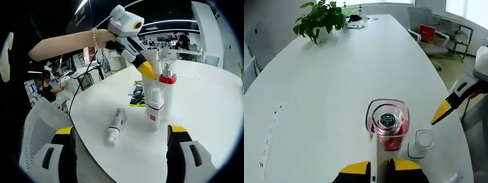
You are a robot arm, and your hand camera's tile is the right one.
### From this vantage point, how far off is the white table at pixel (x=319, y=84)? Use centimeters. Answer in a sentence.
Relative to the camera, the white table at pixel (x=319, y=84) sits at a depth of 42.0 cm.

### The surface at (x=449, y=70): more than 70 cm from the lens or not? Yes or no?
yes

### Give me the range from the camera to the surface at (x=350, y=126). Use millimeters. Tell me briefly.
The surface at (x=350, y=126) is at a depth of 282 mm.

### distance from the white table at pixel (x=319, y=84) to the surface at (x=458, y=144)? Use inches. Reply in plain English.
Straight-line distance, the white table at pixel (x=319, y=84) to the surface at (x=458, y=144): 19.0 in.

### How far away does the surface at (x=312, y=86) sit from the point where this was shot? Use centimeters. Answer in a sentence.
The surface at (x=312, y=86) has a depth from the camera of 41.7 cm.

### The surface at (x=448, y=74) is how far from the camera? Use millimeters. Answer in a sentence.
From where the picture was taken, the surface at (x=448, y=74) is about 1557 mm away.

